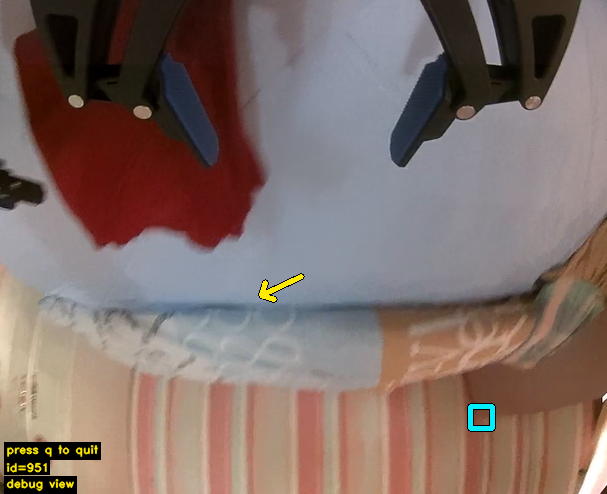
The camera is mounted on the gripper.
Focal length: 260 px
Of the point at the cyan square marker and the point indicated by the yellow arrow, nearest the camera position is the point indicated by the yellow arrow.
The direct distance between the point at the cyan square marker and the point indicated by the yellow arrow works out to 1676 mm.
